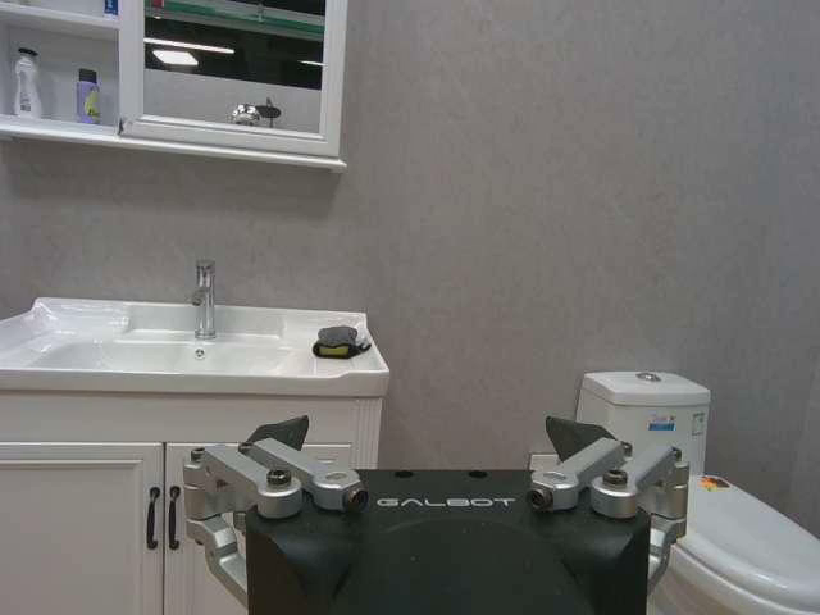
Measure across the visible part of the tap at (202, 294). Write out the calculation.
Real size ~ 19.3 cm
Edge pixels: (202, 259), (204, 338)
Size in the image = sqrt((204 - 202)**2 + (338 - 259)**2) = 79 px
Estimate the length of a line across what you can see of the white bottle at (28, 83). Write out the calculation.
Real size ~ 14.5 cm
Edge pixels: (28, 49), (28, 117)
Size in the image = 117 - 49 = 68 px
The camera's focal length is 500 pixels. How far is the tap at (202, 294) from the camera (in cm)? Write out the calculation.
Distance = focal length * real size / size in the image = 500 * 19.3 / 79 = 122.2 cm
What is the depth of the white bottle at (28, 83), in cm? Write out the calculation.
Distance = focal length * real size / size in the image = 500 * 14.5 / 68 = 106.6 cm
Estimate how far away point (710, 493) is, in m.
1.264
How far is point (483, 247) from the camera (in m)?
1.383
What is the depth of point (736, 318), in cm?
157.4
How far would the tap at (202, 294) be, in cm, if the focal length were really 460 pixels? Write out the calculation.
Distance = focal length * real size / size in the image = 460 * 19.3 / 79 = 112.4 cm
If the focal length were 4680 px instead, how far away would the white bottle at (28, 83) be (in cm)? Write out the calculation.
Distance = focal length * real size / size in the image = 4680 * 14.5 / 68 = 997.9 cm
